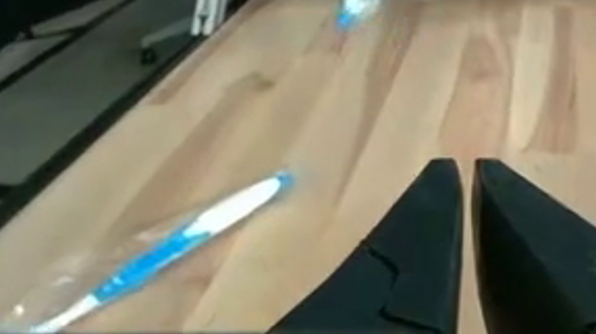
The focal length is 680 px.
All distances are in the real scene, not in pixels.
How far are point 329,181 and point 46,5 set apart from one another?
309.1 cm

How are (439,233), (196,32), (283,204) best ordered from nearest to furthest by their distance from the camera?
(439,233) → (283,204) → (196,32)

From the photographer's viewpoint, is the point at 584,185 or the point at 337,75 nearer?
the point at 584,185

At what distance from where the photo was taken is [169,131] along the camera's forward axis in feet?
1.586

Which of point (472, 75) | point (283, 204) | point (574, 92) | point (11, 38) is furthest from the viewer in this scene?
point (11, 38)

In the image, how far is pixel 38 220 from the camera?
1.374ft

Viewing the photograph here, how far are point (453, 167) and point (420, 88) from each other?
0.386 m

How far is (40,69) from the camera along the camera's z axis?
2.767 metres

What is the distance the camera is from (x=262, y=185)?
0.395 metres

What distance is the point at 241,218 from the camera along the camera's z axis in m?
0.385

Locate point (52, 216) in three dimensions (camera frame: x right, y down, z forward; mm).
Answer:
(-137, 26, 420)

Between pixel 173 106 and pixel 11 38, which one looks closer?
pixel 173 106

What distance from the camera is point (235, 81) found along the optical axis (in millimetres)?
531

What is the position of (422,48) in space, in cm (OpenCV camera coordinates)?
(10.0, -9.5, 53.0)

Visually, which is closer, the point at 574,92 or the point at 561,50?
the point at 574,92

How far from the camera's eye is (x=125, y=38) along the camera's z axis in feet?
9.567

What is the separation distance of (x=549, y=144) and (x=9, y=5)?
2.978 m

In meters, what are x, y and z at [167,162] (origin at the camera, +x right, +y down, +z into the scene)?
(-0.080, -0.004, 0.450)

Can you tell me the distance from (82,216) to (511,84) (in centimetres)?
28.6

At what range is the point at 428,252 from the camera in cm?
7.4

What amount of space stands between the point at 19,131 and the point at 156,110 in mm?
2003

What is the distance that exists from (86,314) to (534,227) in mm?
301

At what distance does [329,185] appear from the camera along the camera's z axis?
39.7cm
